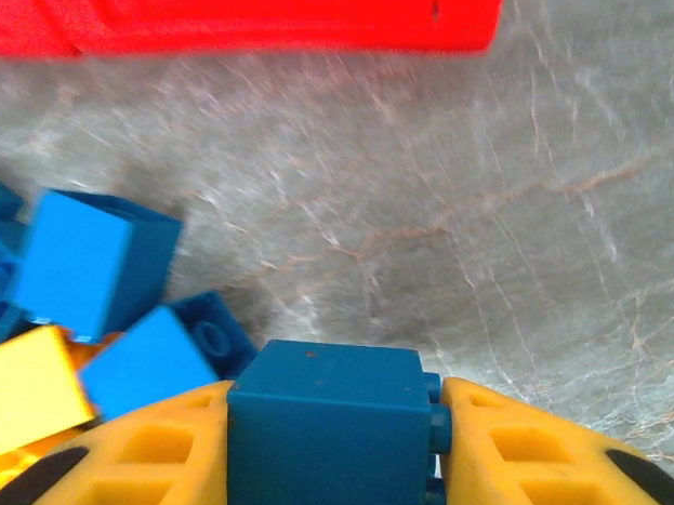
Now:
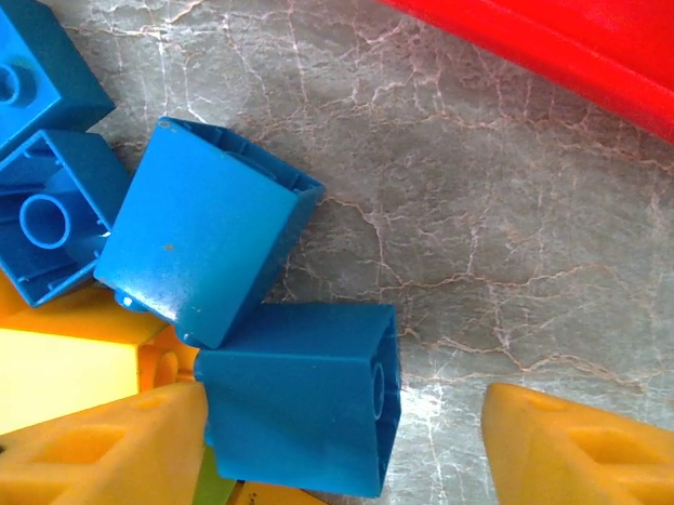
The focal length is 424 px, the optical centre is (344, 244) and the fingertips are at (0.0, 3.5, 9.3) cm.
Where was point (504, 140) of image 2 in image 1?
[263, 106]
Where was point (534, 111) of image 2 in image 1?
[275, 81]
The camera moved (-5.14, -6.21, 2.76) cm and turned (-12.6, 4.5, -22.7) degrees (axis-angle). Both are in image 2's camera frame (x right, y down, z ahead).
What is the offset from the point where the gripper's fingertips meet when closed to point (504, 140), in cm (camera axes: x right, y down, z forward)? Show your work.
Match in image 1: (263, 106)
Lens distortion: small
Without the rotation = (263, 106) rotated by (12.6, -4.5, 22.7) degrees = (305, -39)
Disparity in x = 305 - 504 = -199 px
Pixels from centre = 305 - 344 = -39 px
Depth = (focal length × move right - pixels from centre × move ahead) / disparity = (424 × (-5.14) - (-39) × 2.76) / (-199) = (-2179.36 - (-107.64)) / (-199) = -2071.72 / (-199) = 10.4 cm
Right of the camera = (x - centre x) × depth / focal length = (504 - 344) × 10.4 / 424 = 3.9 cm
Down from the camera = (y - centre y) × depth / focal length = (140 - 244) × 10.4 / 424 = -2.6 cm
Offset = (right, down, depth) - fingertips = (3.9, -2.6, 10.4) - (0.0, 3.5, 9.3) = (3.9, -6.1, 1.1) cm
Would the fingertips close on that exact spot? no
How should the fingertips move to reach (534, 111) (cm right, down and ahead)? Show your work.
Match in image 1: (275, 81)
Lens distortion: small
Without the rotation = (275, 81) rotated by (12.6, -4.5, 22.7) degrees = (328, -62)
Disparity in x = 328 - 534 = -206 px
Pixels from centre = 328 - 344 = -16 px
Depth = (focal length × move right - pixels from centre × move ahead) / disparity = (424 × (-5.14) - (-16) × 2.76) / (-206) = (-2179.36 - (-44.16)) / (-206) = -2135.2 / (-206) = 10.4 cm
Right of the camera = (x - centre x) × depth / focal length = (534 - 344) × 10.4 / 424 = 4.7 cm
Down from the camera = (y - centre y) × depth / focal length = (111 - 244) × 10.4 / 424 = -3.3 cm
Offset = (right, down, depth) - fingertips = (4.7, -3.3, 10.4) - (0.0, 3.5, 9.3) = (4.7, -6.8, 1.1) cm
Would the fingertips close on that exact spot? no
